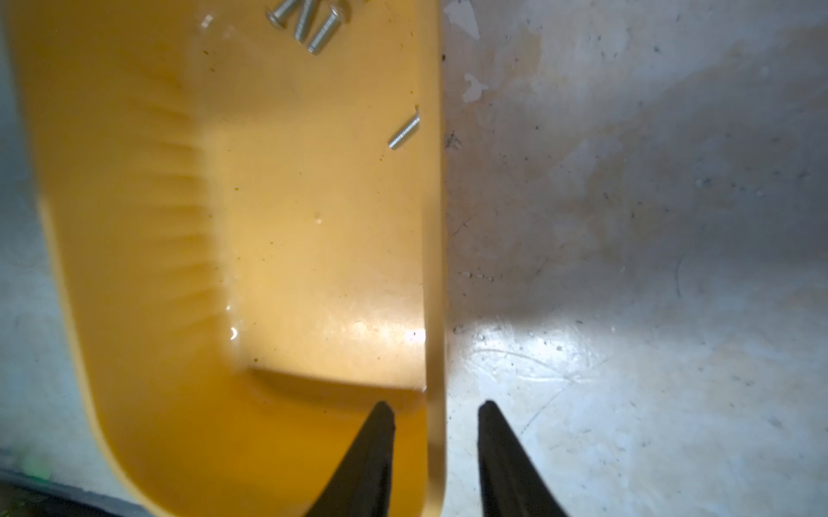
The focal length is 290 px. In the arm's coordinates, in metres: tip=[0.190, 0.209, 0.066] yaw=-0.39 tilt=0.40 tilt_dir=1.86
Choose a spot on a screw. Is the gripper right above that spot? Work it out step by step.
Screw: at (337, 18)
Going straight down, the gripper lands at: (448, 341)
Offset right in the image ~ -0.056 m
Offset up in the image ~ 0.146 m
Image right, in the arm's axes = (cos(yaw), sin(yaw)) = (cos(-0.39), sin(-0.39)) = (0.925, -0.380)
Image up, in the arm's axes = (-sin(yaw), cos(yaw)) = (0.380, 0.925)
Move = offset right * image right + offset up * image up = -0.056 * (0.925, -0.380) + 0.146 * (0.380, 0.925) = (0.004, 0.156) m
New position = tip + move = (0.190, 0.209) + (0.004, 0.156) = (0.194, 0.365) m
Distance to move = sqrt(0.004**2 + 0.156**2) = 0.156 m
Lined up (within 0.02 m)? 0.156 >= 0.02, so no
